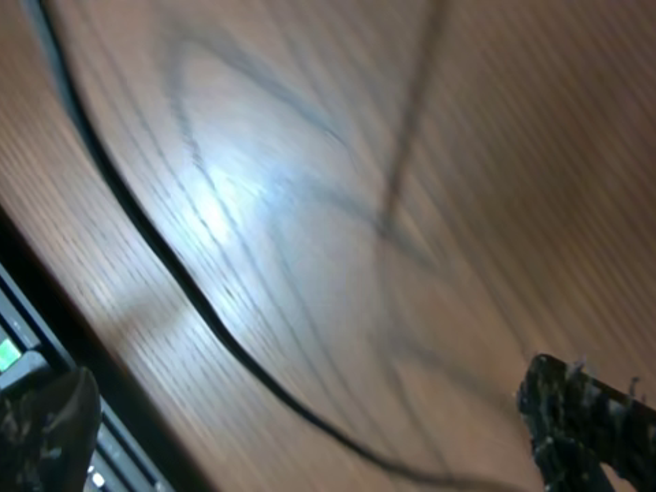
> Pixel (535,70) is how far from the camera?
~19.0 centimetres
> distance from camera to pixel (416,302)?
~22.5 centimetres
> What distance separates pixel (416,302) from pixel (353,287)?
~3.2 centimetres
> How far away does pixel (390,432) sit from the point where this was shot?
~24.6 centimetres
